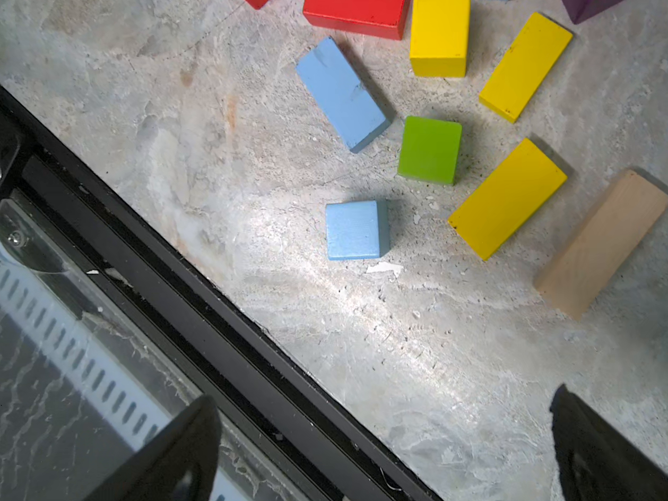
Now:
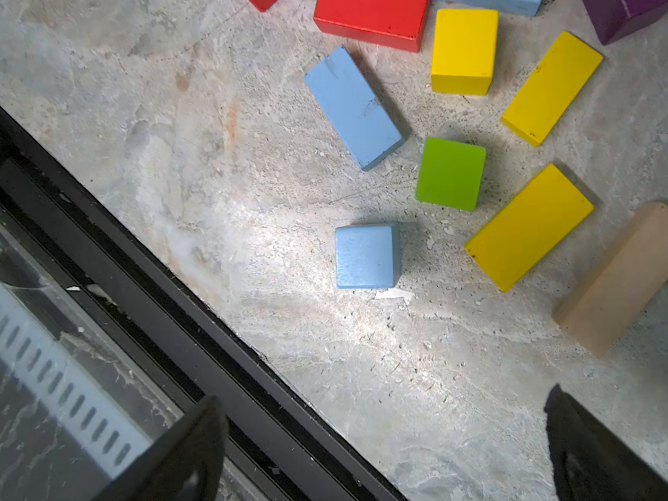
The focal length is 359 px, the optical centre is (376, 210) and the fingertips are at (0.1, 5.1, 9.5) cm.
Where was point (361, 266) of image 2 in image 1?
[349, 238]
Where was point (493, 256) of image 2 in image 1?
[474, 228]
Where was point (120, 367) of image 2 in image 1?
[136, 343]
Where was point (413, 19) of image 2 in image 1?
[394, 8]
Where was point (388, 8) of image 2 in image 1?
out of view
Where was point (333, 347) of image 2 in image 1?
[329, 319]
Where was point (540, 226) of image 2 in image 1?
[517, 198]
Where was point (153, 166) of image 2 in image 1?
[161, 156]
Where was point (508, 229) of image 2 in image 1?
[487, 202]
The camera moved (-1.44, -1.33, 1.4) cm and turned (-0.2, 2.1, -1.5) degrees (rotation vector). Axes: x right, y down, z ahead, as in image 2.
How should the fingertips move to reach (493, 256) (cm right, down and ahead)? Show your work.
Match in image 1: (474, 228)
Lens distortion: small
Without the rotation = (474, 228) rotated by (0.2, -2.1, 1.5) degrees = (459, 229)
Parallax in x = 459 − 493 = -34 px
Pixels from centre = 459 − 376 = 83 px
Depth = (focal length × move right − pixels from centre × move ahead) / parallax = (359 × (-1.44) − 83 × 1.4) / (-34) = (-516.96 − 116.2) / (-34) = -633.16 / (-34) = 18.6 cm
Right of the camera ≈ 6.1 cm
Down from the camera ≈ 2.2 cm
From the fingertips = (right, down, depth) − fingertips = (6.1, 2.2, 18.6) − (0.1, 5.1, 9.5) = (6.0, -2.9, 9.1) cm
Between the fingers? no
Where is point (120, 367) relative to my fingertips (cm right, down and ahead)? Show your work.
Match in image 1: (136, 343)
Lens distortion: small
Without the rotation = (136, 343) rotated by (0.2, -2.1, 1.5) degrees = (113, 338)
Parallax in y = 338 − 367 = -29 px
Pixels from centre = 338 − 210 = 128 px
Depth = (focal length × move down − pixels from centre × move ahead) / parallax = (359 × (-1.33) − 128 × 1.4) / (-29) = (-477.47 − 179.2) / (-29) = -656.67 / (-29) = 22.6 cm
Right of the camera ≈ -16.2 cm
Down from the camera ≈ 9.3 cm
From the fingertips = (right, down, depth) − fingertips = (-16.2, 9.3, 22.6) − (0.1, 5.1, 9.5) = (-16.3, 4.2, 13.1) cm
Between the fingers? no
